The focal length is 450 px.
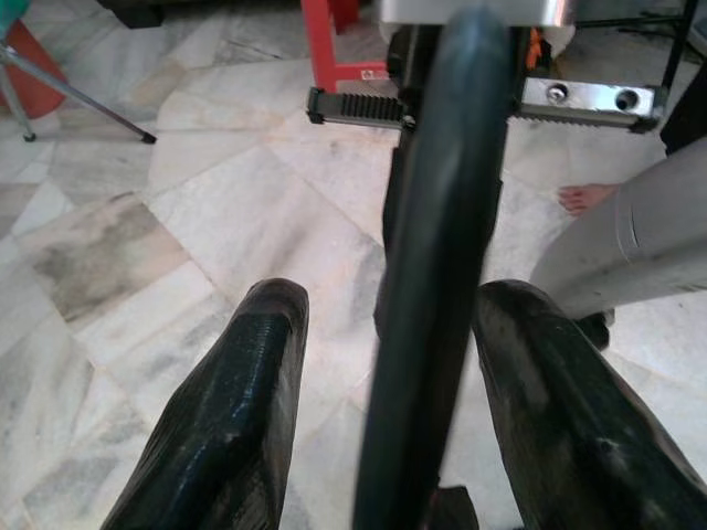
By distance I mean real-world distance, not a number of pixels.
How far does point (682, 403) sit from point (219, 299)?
0.89 meters

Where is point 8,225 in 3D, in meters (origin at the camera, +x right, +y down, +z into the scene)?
(-0.901, -0.102, 1.143)

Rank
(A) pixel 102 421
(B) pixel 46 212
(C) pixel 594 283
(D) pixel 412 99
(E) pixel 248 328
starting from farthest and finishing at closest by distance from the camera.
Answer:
(B) pixel 46 212
(A) pixel 102 421
(C) pixel 594 283
(D) pixel 412 99
(E) pixel 248 328

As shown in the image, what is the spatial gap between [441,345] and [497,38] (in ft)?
0.19

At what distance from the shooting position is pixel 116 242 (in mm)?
1063

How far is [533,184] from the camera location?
0.96m

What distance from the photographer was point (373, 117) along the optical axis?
188 mm

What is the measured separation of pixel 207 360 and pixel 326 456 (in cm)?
79.0

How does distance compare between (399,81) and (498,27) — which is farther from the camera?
(399,81)

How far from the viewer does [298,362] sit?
0.285 feet

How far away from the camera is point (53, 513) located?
0.84 metres

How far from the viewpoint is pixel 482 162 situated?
0.07m

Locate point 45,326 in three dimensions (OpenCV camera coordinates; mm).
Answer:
(-704, 139, 1002)

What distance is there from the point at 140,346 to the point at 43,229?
1.513ft

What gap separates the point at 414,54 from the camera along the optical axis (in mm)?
112

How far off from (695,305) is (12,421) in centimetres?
137.4

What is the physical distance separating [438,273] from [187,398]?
0.138 feet

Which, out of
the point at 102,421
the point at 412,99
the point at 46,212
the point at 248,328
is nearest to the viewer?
the point at 248,328

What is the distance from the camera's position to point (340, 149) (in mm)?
1086

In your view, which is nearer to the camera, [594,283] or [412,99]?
[412,99]

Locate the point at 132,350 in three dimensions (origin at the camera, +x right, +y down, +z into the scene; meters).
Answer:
(-0.476, 0.182, 0.939)

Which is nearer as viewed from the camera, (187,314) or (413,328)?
(413,328)

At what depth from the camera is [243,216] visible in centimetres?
103.6
